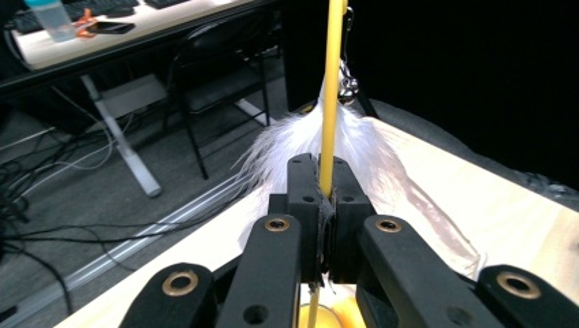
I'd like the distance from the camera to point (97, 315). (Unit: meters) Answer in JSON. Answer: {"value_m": 0.43}
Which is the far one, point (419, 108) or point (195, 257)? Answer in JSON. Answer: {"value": "point (419, 108)"}
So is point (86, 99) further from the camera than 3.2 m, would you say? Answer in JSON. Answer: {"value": false}
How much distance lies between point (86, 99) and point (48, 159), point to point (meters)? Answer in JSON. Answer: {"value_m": 0.44}
